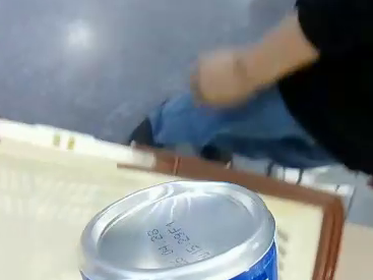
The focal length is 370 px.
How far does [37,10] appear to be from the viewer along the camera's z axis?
1.10 metres

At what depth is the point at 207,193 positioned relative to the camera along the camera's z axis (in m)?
0.11

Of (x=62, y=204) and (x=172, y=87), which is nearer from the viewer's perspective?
(x=62, y=204)

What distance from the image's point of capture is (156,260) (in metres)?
0.08

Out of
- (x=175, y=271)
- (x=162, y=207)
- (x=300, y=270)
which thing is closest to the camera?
(x=175, y=271)

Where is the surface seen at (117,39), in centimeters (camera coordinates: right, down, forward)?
(-23.3, -34.8, 122.1)

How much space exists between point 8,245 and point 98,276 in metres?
0.30

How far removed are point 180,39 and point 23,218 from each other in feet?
3.61

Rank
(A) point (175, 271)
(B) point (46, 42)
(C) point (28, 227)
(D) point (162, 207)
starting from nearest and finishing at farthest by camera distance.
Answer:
(A) point (175, 271) → (D) point (162, 207) → (C) point (28, 227) → (B) point (46, 42)

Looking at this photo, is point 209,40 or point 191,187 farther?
point 209,40

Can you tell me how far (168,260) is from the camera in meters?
0.08

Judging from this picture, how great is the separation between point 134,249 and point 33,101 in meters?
1.11

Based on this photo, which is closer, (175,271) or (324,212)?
(175,271)

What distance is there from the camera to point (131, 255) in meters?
0.09

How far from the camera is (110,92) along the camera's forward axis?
3.949 ft

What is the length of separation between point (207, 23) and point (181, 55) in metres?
0.19

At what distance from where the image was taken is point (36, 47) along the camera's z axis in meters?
1.09

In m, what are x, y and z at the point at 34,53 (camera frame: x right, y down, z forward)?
(-0.482, -0.285, 1.092)

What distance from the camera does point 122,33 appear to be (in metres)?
1.23

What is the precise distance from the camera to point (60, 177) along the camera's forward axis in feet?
1.17

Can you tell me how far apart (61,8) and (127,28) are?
0.785 feet

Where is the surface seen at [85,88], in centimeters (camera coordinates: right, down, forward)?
(-32.6, -17.3, 116.8)

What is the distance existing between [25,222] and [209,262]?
0.31m
